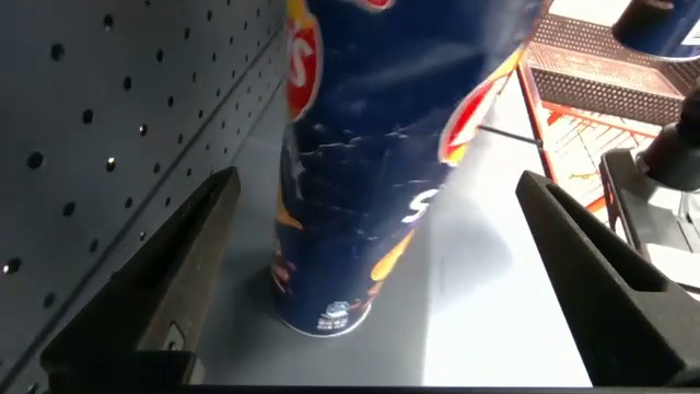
Prompt: Estimate the camera's range to pixel [323, 46]. I need it in centimetres. No need to be exact. Number only.
Response: 8

Prompt: Depth of pixel [146, 220] from the viewer (centimetres)? No need to be exact. Number only.
Response: 18

Prompt: Depth to pixel [54, 205], please. I need it in centimetres. No need to be exact. Number only.
Response: 12

Prompt: Is pixel [683, 162] out past 83 centimeters from the camera?
Response: No.

Prompt: I'd like to know the distance between pixel [54, 205] and pixel [146, 220]. I need it in centimetres. No need to be exact. Number only.
Response: 6

Prompt: Along the viewing direction, how far away is pixel [418, 359] (centimetres)? No need to be exact. Number only.
Response: 20

Prompt: Out of pixel [695, 177] and pixel [400, 106], which one is the farther away?
Response: pixel [695, 177]

